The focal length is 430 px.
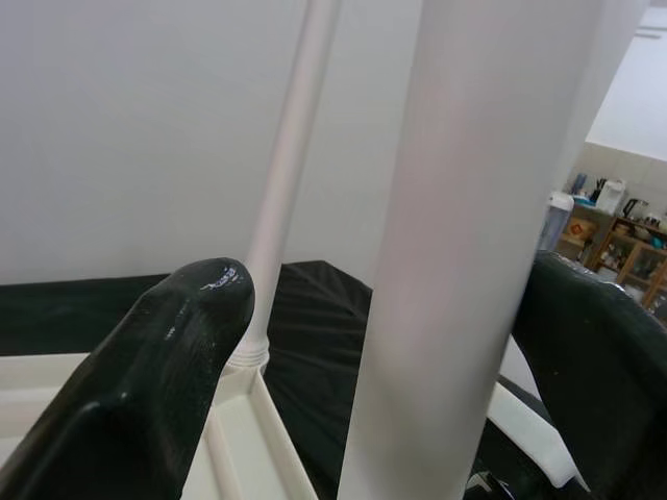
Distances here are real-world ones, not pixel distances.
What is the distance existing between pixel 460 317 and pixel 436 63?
0.046 meters

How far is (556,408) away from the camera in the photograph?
0.075 meters

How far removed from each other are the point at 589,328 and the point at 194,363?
6.3cm

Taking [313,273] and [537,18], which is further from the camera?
[313,273]

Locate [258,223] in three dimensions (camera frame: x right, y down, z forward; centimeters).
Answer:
(-7.4, -2.5, 39.6)

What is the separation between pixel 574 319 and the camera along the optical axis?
70 mm

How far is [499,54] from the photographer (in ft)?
0.220

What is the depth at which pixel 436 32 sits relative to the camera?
0.073 m

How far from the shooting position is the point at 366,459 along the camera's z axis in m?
0.092

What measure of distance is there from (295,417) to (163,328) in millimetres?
397

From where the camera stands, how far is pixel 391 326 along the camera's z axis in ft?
0.279

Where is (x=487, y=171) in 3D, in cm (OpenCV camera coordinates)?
(2.5, -1.4, 7.2)

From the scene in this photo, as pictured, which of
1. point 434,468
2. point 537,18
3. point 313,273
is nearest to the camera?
point 537,18

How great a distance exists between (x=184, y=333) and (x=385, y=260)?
41mm

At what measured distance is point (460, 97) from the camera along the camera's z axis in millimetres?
72

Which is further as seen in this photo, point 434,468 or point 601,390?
point 434,468

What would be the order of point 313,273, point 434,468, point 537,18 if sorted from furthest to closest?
point 313,273
point 434,468
point 537,18

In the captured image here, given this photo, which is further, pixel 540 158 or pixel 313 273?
pixel 313 273

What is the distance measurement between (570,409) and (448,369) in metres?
0.021

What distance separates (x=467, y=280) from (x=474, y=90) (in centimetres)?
3.3

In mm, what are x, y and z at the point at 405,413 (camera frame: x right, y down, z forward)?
(14, 33, 85)

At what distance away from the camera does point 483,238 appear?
75mm

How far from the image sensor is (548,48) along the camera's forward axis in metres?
0.066
